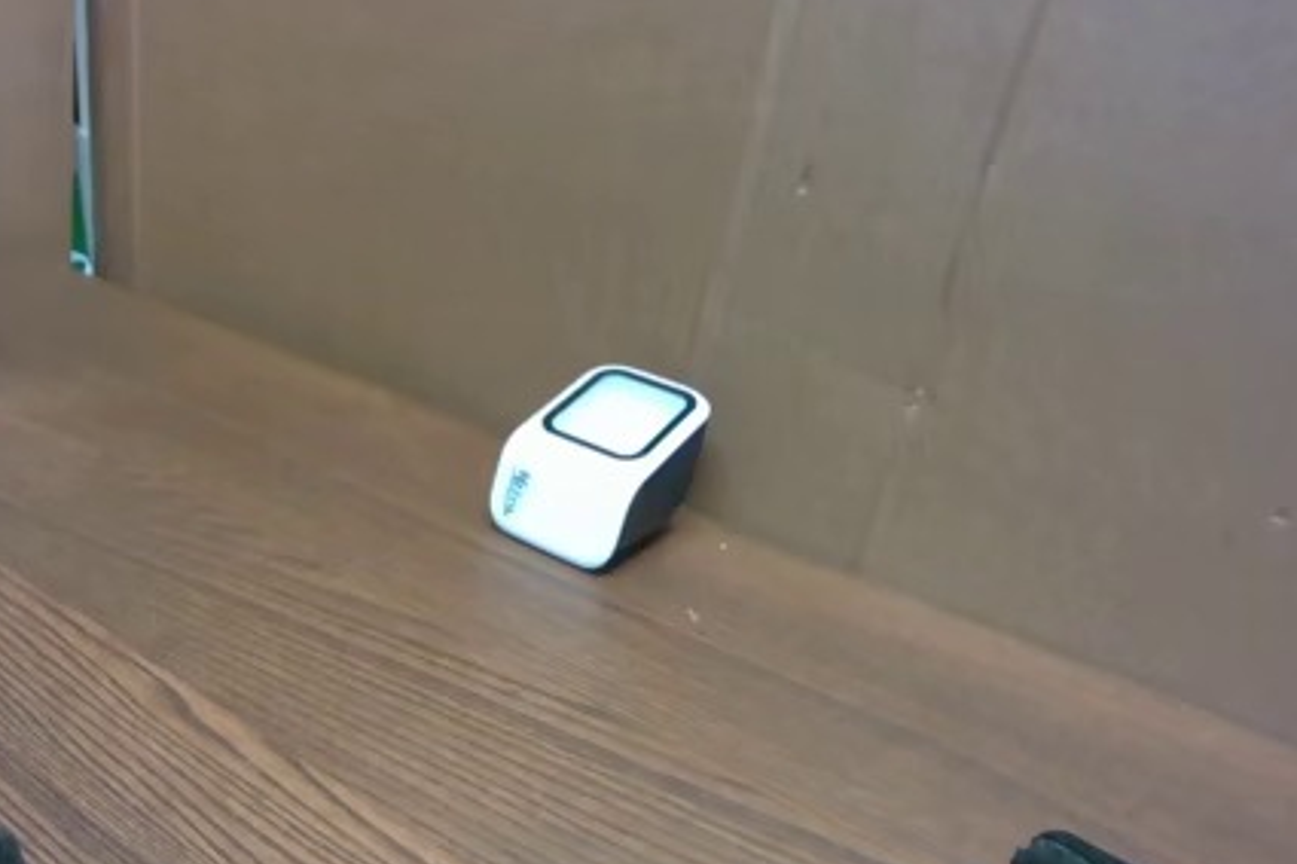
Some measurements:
How broad is the white barcode scanner in inches?

Around 4.3 in across.

Estimate how far from the lens the white barcode scanner is. In inches, please.

Depth: 22.3 in.

